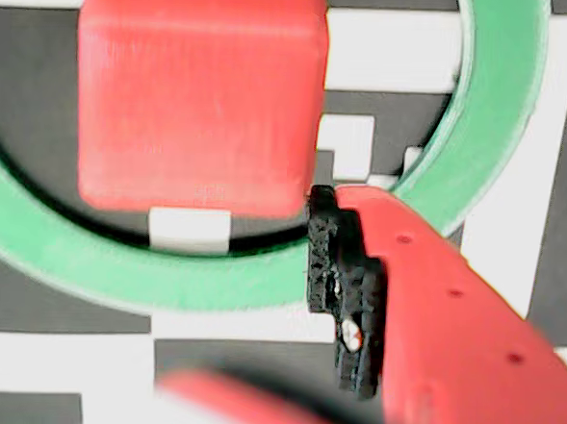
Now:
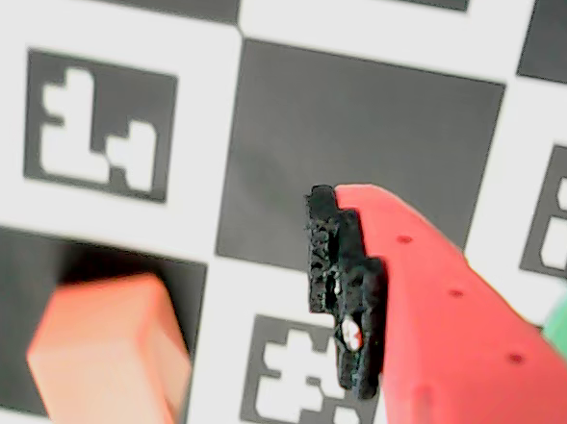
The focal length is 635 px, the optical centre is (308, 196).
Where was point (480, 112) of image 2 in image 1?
out of view
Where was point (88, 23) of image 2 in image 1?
out of view
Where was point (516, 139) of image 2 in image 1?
out of view
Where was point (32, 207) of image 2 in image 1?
out of view
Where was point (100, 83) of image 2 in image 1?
out of view
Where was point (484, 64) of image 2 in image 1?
out of view
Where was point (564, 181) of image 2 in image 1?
out of view
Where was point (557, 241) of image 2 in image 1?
out of view
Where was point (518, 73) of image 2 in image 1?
out of view
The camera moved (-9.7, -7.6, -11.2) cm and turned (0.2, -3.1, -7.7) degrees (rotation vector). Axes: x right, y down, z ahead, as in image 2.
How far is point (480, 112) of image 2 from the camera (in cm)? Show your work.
In image 1: out of view, so can't triangulate
Depth ≈ 19.4 cm
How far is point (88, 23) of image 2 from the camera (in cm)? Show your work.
In image 1: out of view, so can't triangulate
Depth ≈ 19.0 cm
